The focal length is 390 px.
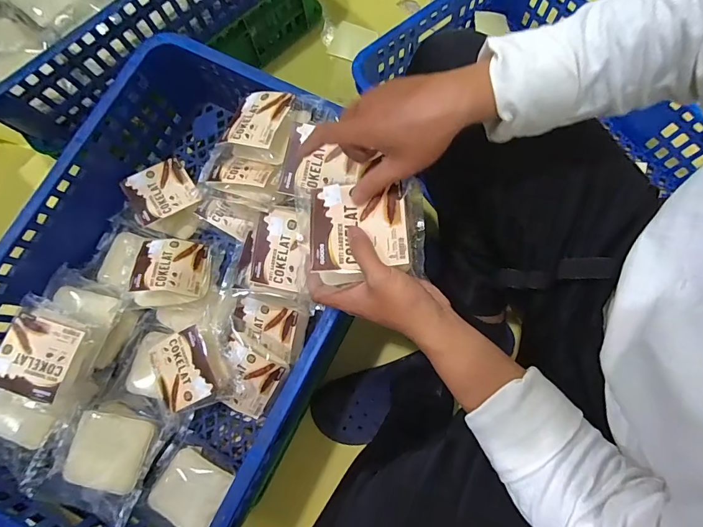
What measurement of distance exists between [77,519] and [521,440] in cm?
51.6

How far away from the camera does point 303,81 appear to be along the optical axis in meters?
0.857

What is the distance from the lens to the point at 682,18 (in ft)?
0.877

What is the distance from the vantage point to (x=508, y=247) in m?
0.519

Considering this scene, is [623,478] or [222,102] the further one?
[222,102]

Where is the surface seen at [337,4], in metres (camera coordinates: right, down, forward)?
(-0.029, -0.589, 0.900)

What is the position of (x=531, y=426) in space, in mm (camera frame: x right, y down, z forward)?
(146, 131, 308)

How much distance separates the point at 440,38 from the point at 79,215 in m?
0.700

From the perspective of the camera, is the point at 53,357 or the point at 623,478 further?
the point at 53,357

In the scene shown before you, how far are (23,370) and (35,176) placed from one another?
54.3 centimetres

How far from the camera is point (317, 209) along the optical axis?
38.3 cm

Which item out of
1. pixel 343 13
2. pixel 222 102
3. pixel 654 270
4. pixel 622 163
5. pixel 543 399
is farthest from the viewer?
pixel 343 13

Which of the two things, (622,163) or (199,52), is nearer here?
(622,163)

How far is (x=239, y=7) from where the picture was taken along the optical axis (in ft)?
2.372

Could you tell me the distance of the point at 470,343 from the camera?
1.111 feet

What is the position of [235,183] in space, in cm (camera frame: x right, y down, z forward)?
(-14.6, -10.2, 51.4)

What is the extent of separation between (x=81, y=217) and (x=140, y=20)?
0.312 meters

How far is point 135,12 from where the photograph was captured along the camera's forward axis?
0.611 meters

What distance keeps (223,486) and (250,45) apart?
30.52 inches

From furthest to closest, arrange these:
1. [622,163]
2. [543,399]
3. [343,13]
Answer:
1. [343,13]
2. [622,163]
3. [543,399]

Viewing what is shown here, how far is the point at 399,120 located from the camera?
1.056ft

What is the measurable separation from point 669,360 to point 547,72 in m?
0.223

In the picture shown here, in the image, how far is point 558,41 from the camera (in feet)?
0.967
